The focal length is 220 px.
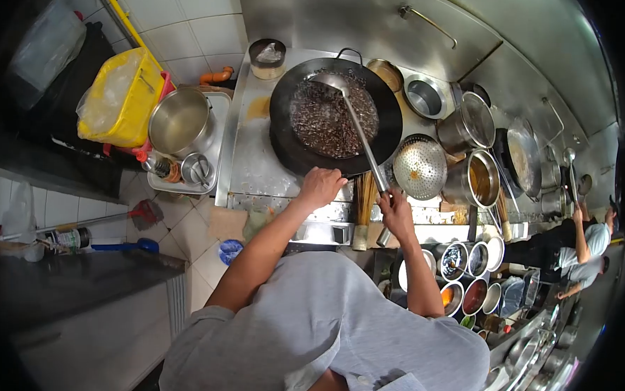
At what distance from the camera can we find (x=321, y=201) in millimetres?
513

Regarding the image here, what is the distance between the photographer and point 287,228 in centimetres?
48.0

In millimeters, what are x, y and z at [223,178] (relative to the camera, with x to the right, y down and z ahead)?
(-325, -60, 748)

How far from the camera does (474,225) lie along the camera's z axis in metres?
0.781

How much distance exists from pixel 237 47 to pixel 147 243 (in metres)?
1.476

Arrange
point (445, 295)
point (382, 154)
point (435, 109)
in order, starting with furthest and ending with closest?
point (435, 109) > point (445, 295) > point (382, 154)

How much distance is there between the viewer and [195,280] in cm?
131.0

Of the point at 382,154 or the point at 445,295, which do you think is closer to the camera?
the point at 382,154

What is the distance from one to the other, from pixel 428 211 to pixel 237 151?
817mm

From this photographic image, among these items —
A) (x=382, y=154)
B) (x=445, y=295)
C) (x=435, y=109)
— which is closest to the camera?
(x=382, y=154)

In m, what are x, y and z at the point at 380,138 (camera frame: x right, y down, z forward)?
(0.221, -0.182, 0.662)

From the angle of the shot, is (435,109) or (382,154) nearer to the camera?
(382,154)

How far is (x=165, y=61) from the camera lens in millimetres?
894

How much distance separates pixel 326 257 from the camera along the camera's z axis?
454mm

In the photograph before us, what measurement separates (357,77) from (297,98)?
241 millimetres

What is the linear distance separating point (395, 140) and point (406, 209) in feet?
0.851

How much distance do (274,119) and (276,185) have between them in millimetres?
243

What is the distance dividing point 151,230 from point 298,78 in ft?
4.863

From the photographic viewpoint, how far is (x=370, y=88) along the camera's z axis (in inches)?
27.95

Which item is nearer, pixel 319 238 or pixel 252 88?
pixel 319 238

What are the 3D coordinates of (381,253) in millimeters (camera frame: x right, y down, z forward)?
(377, 317, 1119)

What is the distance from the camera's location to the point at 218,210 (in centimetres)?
69.9

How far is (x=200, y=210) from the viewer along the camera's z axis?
4.575 ft
